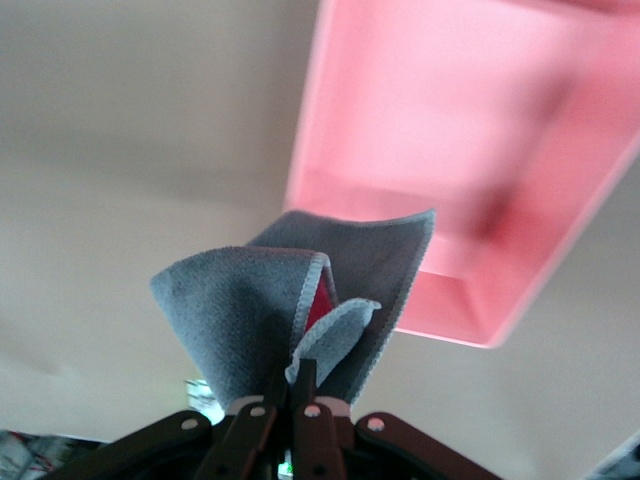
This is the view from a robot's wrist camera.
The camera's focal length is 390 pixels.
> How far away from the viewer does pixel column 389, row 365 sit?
59.3 centimetres.
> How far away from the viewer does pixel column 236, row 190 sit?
44.0 centimetres.
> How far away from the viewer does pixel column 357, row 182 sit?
42.3 centimetres.
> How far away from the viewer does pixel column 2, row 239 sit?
50.7 centimetres.
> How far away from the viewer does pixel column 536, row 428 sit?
65.9 centimetres.
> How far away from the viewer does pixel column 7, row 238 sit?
50.6 centimetres.
